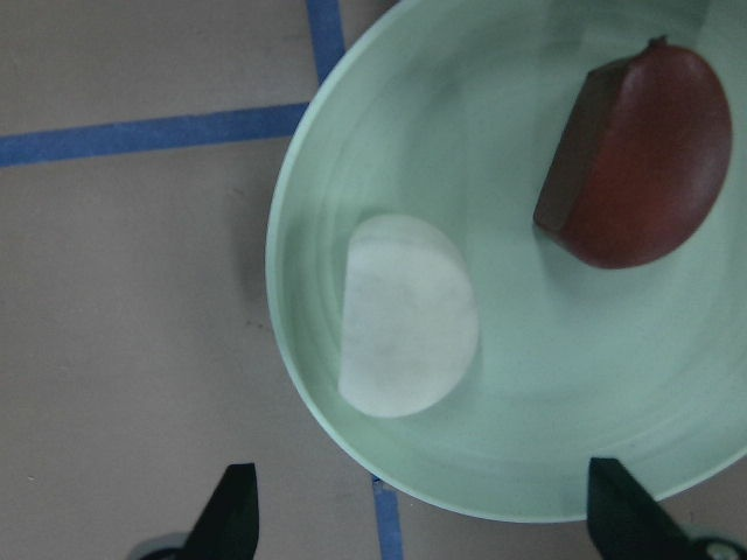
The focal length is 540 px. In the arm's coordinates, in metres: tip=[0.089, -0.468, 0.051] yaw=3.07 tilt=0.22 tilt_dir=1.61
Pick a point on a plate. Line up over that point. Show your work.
Plate: at (434, 125)
Where the gripper would land: (405, 382)
Gap right in the picture: about 0.010 m
Gap up in the picture: about 0.097 m
Picture right, in the arm's axes = (cos(yaw), sin(yaw)) = (cos(3.07), sin(3.07)) = (-0.997, 0.072)
Picture up, in the arm's axes = (-sin(yaw), cos(yaw)) = (-0.072, -0.997)
Move = gap right * picture right + gap up * picture up = 0.010 * (-0.997, 0.072) + 0.097 * (-0.072, -0.997) = (-0.017, -0.096) m
Goal = tip + move = (0.089, -0.468) + (-0.017, -0.096) = (0.072, -0.564) m
Distance to move = sqrt((-0.017)^2 + (-0.096)^2) = 0.097 m
Lined up to begin with (within 0.02 m)? 0.097 >= 0.02, so no
